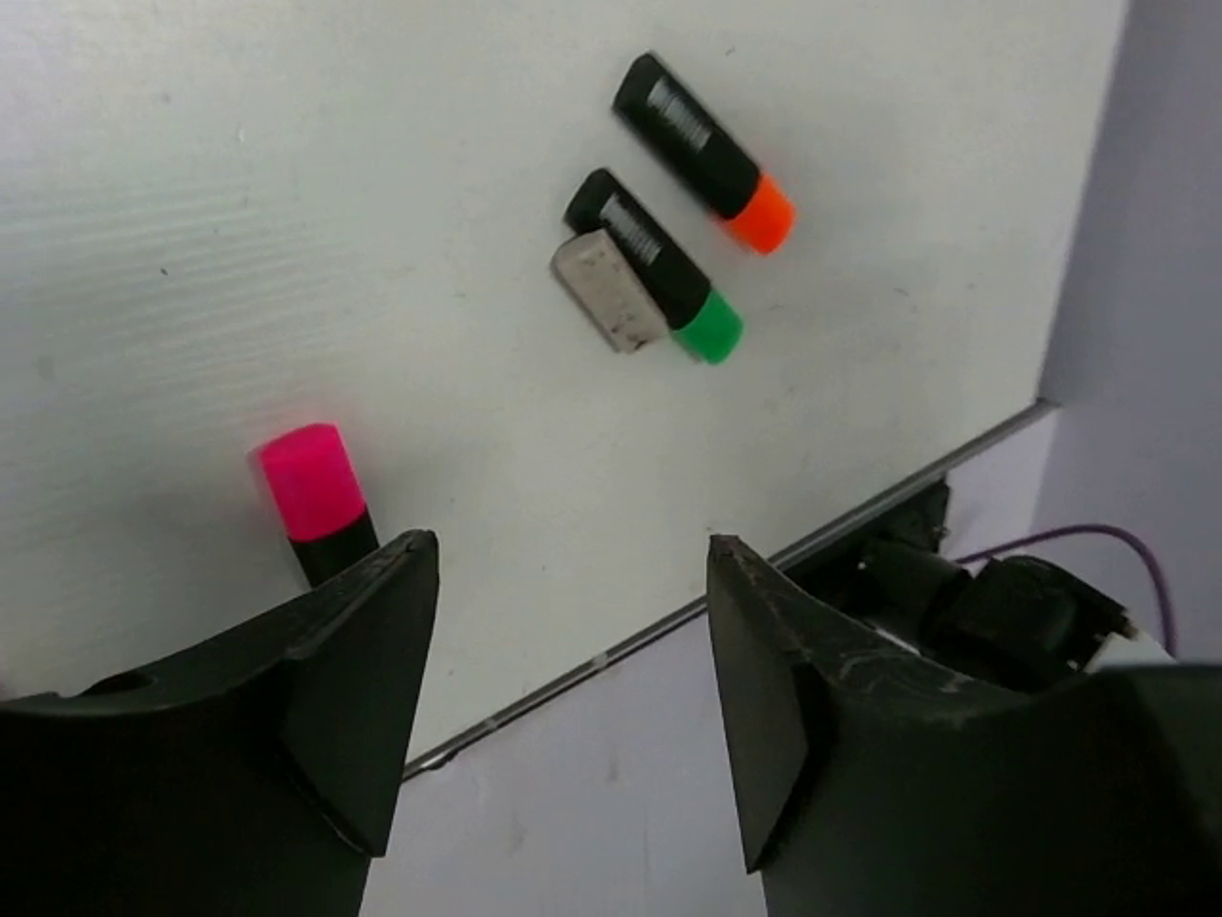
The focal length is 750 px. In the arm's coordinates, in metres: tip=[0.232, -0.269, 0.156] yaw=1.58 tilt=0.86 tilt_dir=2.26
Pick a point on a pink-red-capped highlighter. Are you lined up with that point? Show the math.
Pink-red-capped highlighter: at (308, 469)
Where the gripper would land if lowered straight down: (304, 399)
Error right in the image ≈ -0.006 m
Error up in the image ≈ -0.019 m
Image right, in the arm's axes = (cos(yaw), sin(yaw)) = (cos(1.58), sin(1.58)) = (-0.009, 1.000)
Image up, in the arm's axes = (-sin(yaw), cos(yaw)) = (-1.000, -0.009)
Move = error right · image right + error up · image up = -0.006 · (-0.009, 1.000) + (-0.019) · (-1.000, -0.009) = (0.019, -0.006) m
Target = tip + move = (0.232, -0.269) + (0.019, -0.006) = (0.251, -0.275) m
Length of the move = √(0.019² + (-0.006)²) = 0.01992 m
Lined up (within 0.02 m)? 0.01992 < 0.02, so yes
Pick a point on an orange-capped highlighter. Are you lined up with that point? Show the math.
Orange-capped highlighter: at (655, 104)
Where the gripper would land if lowered straight down: (304, 399)
Error right in the image ≈ 0.136 m
Error up in the image ≈ 0.091 m
Image right, in the arm's axes = (cos(yaw), sin(yaw)) = (cos(1.58), sin(1.58)) = (-0.009, 1.000)
Image up, in the arm's axes = (-sin(yaw), cos(yaw)) = (-1.000, -0.009)
Move = error right · image right + error up · image up = 0.136 · (-0.009, 1.000) + 0.091 · (-1.000, -0.009) = (-0.092, 0.135) m
Target = tip + move = (0.232, -0.269) + (-0.092, 0.135) = (0.140, -0.134) m
Length of the move = √((-0.092)² + 0.135²) = 0.163 m
Lined up (within 0.02 m)? 0.163 ≥ 0.02, so no
